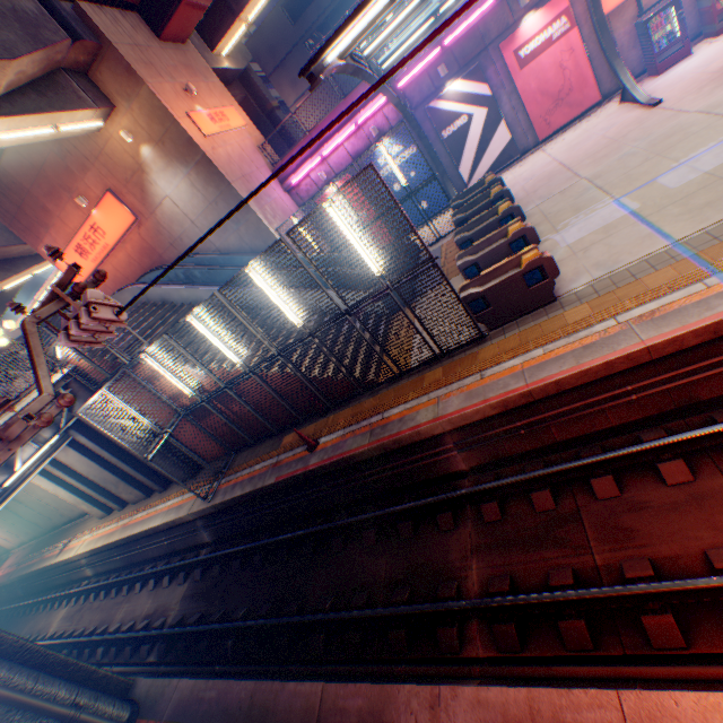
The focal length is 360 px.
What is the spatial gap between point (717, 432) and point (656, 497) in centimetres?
133

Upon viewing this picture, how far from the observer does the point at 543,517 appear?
642 centimetres

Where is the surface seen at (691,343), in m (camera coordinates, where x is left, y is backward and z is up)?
(-5.47, -5.99, 0.29)

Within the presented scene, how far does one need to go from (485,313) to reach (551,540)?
5.08m

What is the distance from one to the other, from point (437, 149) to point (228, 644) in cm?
2072

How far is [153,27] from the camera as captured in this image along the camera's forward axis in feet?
52.7

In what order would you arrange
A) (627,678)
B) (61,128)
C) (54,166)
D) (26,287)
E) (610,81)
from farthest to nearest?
(26,287), (54,166), (610,81), (61,128), (627,678)

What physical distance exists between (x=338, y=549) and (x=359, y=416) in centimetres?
339

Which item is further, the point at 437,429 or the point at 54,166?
the point at 54,166

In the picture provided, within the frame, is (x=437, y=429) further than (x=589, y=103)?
No

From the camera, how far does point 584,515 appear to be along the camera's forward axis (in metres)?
6.04

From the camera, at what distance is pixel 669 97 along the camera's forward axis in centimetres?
1227

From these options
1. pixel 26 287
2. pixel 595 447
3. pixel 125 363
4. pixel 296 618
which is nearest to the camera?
pixel 595 447

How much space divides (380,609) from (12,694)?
6.33 m

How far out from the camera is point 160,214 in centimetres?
1766

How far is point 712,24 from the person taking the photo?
518 inches

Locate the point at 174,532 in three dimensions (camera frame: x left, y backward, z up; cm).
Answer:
(720, -1393, -659)

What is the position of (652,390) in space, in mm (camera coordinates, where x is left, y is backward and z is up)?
(-5130, -6375, -508)

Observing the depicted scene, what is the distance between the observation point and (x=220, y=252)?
18391mm

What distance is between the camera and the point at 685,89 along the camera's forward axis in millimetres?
11953

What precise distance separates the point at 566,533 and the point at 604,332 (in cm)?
374

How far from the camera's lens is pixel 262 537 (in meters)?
11.0

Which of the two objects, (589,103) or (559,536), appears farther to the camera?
(589,103)
